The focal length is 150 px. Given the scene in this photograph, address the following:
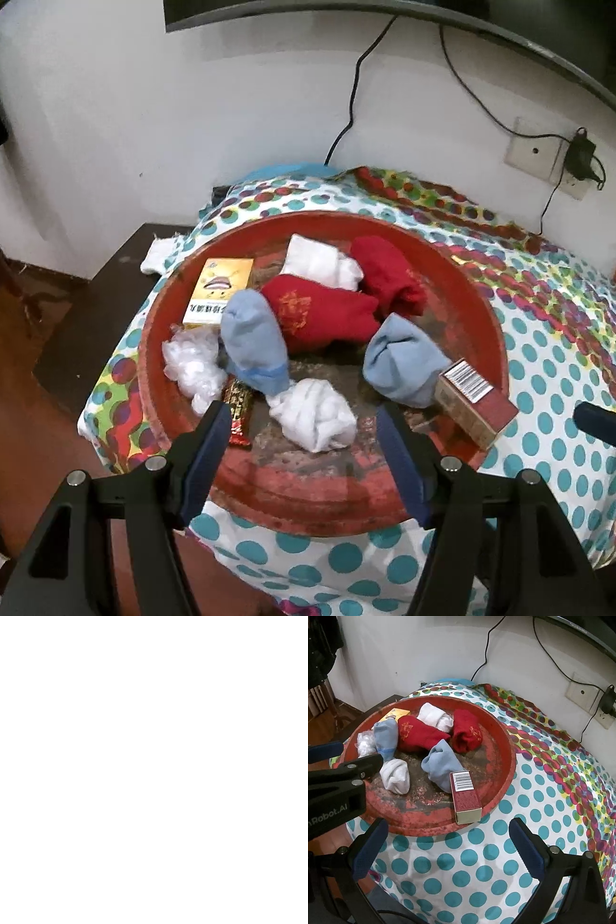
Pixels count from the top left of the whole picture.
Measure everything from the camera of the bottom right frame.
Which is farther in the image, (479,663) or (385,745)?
(479,663)

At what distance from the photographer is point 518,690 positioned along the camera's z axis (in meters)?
0.376

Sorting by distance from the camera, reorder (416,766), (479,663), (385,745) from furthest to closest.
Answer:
1. (479,663)
2. (416,766)
3. (385,745)

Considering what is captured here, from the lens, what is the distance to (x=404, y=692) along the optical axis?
65.9 cm

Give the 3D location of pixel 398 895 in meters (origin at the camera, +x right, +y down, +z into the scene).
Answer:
(-0.082, 0.172, 0.129)

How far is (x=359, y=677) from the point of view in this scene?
0.779m

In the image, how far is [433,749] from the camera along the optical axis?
0.713ft

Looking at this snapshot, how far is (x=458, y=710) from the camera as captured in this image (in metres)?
0.284

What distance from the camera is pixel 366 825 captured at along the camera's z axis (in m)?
0.180

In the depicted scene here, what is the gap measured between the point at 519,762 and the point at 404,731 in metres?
0.228

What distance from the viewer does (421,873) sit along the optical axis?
6.08 inches

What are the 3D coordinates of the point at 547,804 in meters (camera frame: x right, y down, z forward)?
(0.162, 0.061, 0.234)

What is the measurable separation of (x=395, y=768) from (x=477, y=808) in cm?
14.1

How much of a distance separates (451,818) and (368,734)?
21.9cm

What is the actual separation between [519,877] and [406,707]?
422mm

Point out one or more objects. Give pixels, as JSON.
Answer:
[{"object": "dotted desk cloth", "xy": [532, 829]}]

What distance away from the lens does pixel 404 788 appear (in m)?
0.202

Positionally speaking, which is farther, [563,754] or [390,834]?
[563,754]
